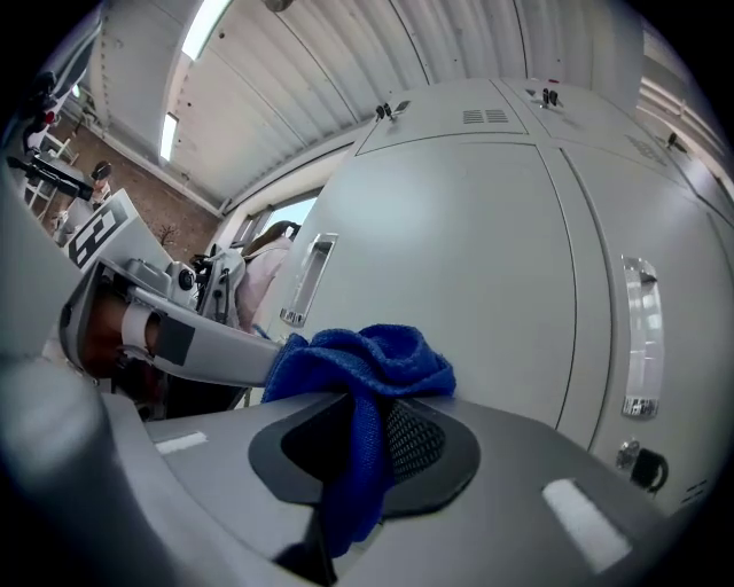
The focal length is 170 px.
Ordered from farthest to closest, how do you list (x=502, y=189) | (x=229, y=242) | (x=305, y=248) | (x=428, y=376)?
(x=229, y=242)
(x=305, y=248)
(x=502, y=189)
(x=428, y=376)

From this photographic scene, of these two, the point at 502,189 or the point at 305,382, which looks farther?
the point at 502,189

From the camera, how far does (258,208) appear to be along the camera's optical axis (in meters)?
2.626

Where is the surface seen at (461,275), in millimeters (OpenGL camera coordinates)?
(65, 14, -110)

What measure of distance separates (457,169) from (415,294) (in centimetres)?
14.4

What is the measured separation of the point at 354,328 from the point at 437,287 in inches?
2.71

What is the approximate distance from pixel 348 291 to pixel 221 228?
13.803 feet

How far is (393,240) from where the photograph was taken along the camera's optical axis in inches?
5.79

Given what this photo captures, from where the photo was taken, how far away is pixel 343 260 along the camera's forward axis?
0.166m

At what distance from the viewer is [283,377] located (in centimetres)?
8.9

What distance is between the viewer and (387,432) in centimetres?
8.5

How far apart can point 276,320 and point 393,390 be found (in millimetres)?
153

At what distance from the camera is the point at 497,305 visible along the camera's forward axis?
0.304 ft

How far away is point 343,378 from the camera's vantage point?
9.2 centimetres

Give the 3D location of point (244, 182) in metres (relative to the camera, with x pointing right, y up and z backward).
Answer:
(-2.173, 2.027, -2.395)

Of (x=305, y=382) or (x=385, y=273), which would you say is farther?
(x=385, y=273)

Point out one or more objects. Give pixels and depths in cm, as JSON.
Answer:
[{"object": "cloth", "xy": [360, 355], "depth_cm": 9.8}]

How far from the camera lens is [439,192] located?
14.3 centimetres
